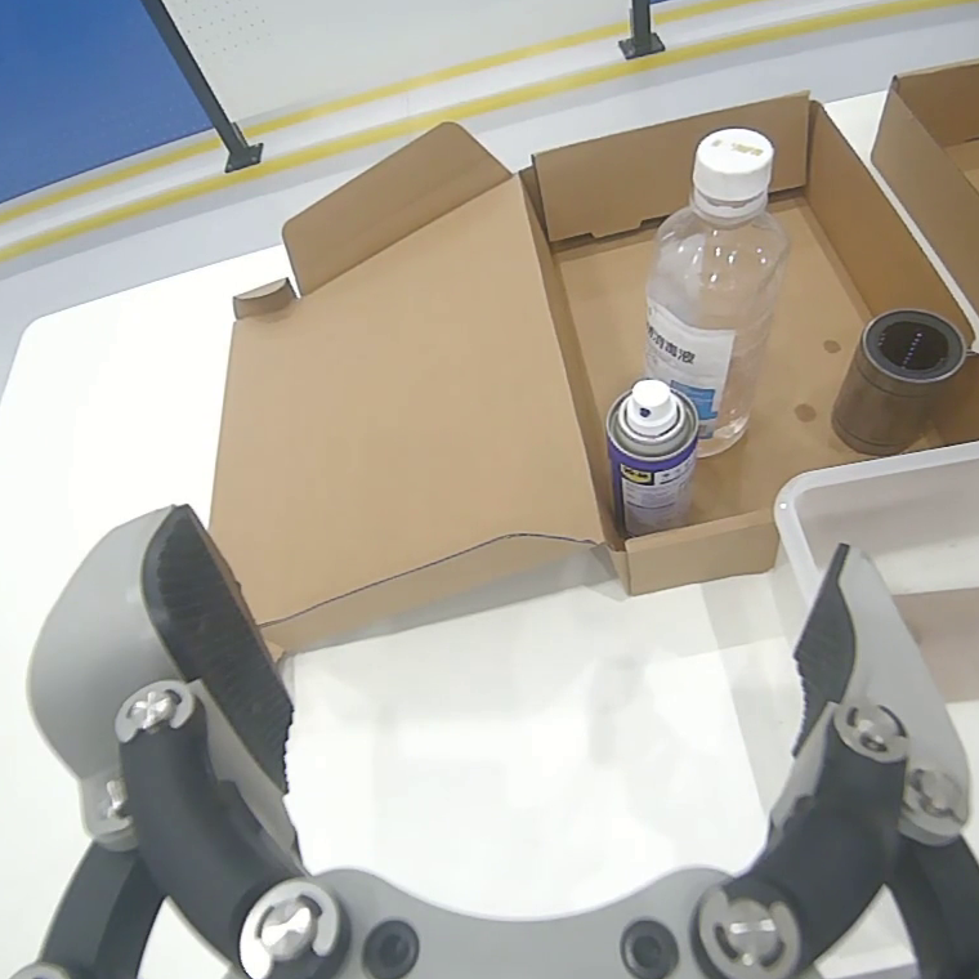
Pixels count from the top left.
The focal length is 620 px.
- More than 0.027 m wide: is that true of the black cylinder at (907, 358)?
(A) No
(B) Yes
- (B) Yes
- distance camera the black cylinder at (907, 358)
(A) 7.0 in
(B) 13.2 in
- (B) 13.2 in
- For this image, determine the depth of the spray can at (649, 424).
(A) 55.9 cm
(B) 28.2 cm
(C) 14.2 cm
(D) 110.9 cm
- (B) 28.2 cm
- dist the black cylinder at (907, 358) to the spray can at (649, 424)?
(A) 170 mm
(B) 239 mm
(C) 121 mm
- (A) 170 mm
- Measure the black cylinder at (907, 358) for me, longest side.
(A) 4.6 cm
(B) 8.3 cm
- (B) 8.3 cm
